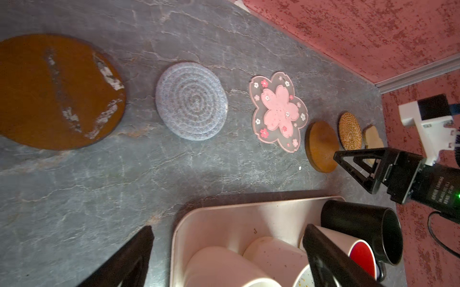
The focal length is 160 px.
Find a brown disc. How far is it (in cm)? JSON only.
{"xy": [63, 105], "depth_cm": 15.9}
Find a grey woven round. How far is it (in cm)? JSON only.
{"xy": [192, 104], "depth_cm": 22.9}
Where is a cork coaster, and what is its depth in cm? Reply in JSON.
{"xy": [350, 135], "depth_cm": 42.8}
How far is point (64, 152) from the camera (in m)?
0.163
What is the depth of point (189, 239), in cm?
20.5
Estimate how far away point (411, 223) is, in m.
0.533
